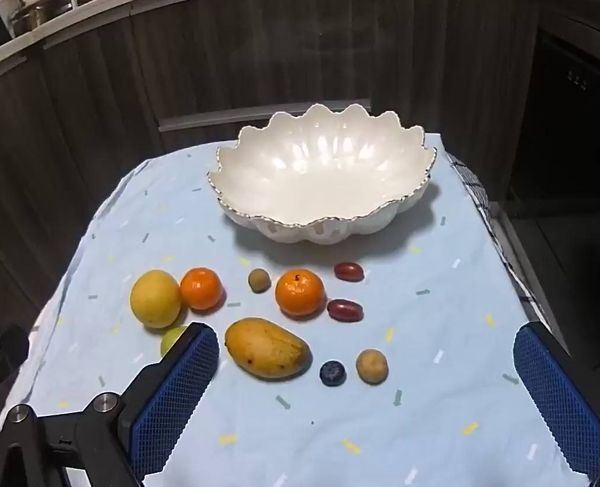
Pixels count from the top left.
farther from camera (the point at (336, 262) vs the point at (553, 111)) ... The point at (553, 111).
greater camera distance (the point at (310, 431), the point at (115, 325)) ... The point at (115, 325).
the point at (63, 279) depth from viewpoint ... 42 cm.
